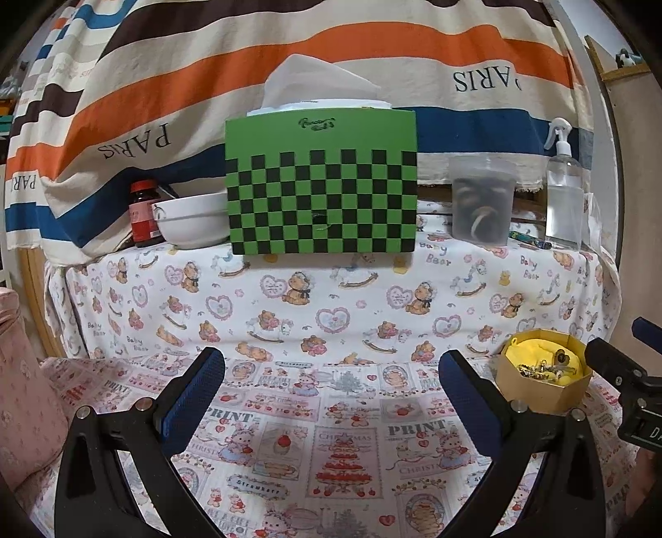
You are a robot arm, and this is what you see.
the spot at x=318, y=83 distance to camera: 22.5 centimeters.
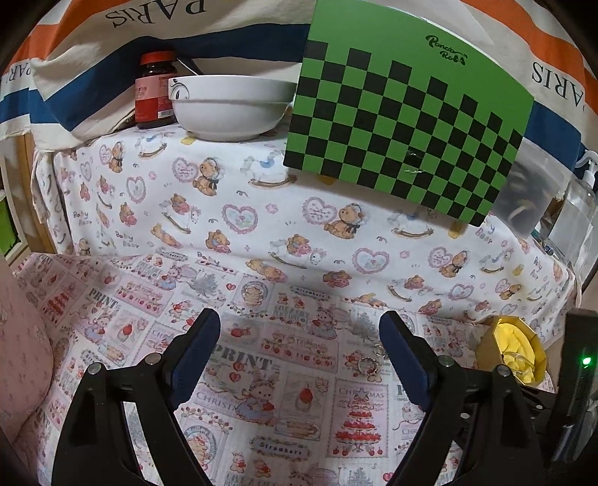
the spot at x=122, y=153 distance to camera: 18.4 centimeters.
